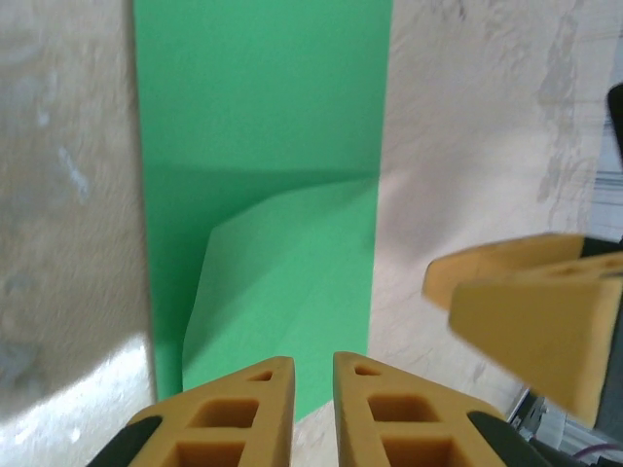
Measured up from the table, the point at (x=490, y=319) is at 6.2 centimeters.
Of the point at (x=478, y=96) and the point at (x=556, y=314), the point at (x=478, y=96) is lower.
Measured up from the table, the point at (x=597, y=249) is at 7.2 centimeters.
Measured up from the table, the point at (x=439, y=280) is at 2.9 centimeters.
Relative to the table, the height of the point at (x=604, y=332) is 8.7 centimeters.
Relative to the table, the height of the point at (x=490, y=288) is 6.0 centimeters.
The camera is 9.6 centimeters above the table.
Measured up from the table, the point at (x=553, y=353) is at 7.8 centimeters.
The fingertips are 3.7 centimeters off the table.
